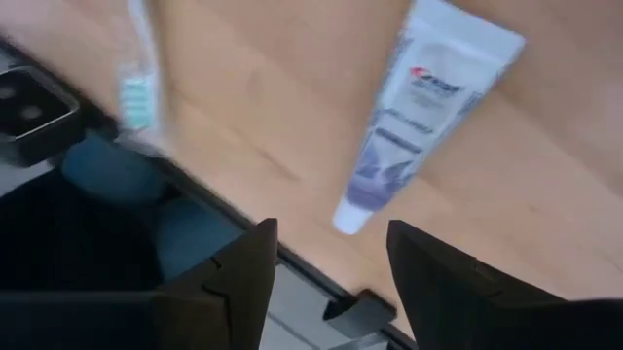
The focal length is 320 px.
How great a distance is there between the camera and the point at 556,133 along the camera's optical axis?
0.115 metres

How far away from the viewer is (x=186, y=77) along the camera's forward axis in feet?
0.537

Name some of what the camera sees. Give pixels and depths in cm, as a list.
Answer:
- small toothpaste tube (421,97): 11.5 cm

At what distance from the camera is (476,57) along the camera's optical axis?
0.105 meters

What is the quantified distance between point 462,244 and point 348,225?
6.0 cm

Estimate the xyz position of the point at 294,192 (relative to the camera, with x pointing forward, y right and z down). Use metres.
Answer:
(0.182, -0.008, 0.009)

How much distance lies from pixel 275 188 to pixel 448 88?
10.8 cm

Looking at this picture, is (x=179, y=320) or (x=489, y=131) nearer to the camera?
(x=179, y=320)

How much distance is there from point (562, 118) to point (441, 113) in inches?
1.63

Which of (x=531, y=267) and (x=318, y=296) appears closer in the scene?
(x=531, y=267)

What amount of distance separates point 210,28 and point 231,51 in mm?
13

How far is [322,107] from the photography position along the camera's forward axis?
14.4 centimetres

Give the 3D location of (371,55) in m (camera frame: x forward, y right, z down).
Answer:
(0.124, 0.024, -0.047)

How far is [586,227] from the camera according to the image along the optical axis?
13.0 centimetres

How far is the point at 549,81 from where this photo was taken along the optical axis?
0.349ft

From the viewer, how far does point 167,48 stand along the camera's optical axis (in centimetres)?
15.7

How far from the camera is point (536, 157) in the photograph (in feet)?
0.399

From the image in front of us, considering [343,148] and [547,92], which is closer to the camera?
[547,92]
